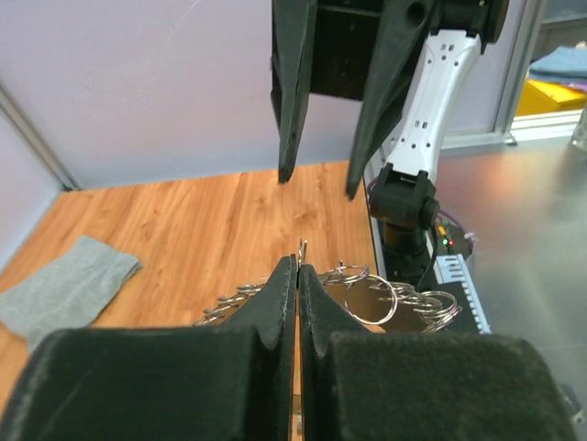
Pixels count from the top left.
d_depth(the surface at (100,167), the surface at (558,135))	15 centimetres.
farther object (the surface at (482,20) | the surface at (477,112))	The surface at (477,112).
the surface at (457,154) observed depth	73 centimetres.
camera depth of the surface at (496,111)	73 centimetres.
